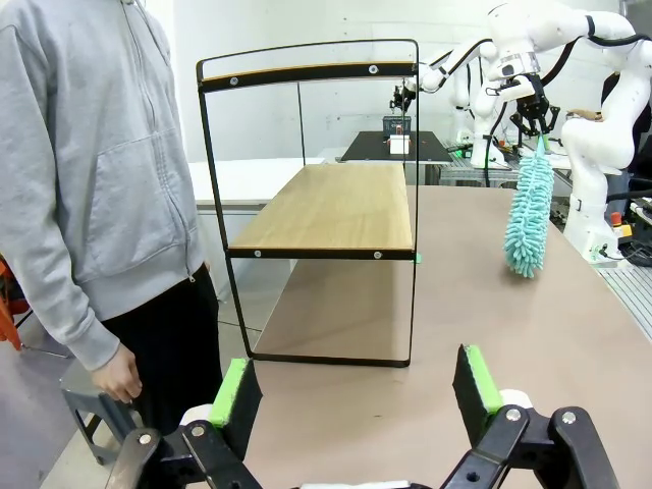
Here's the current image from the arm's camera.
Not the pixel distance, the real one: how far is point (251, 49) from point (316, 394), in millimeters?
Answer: about 2933mm
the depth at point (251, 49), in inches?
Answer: about 101.2in
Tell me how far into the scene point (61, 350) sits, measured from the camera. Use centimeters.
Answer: about 167.4cm
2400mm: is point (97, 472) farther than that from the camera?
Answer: no
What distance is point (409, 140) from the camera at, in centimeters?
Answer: about 202.2cm
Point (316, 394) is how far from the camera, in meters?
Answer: about 0.404m
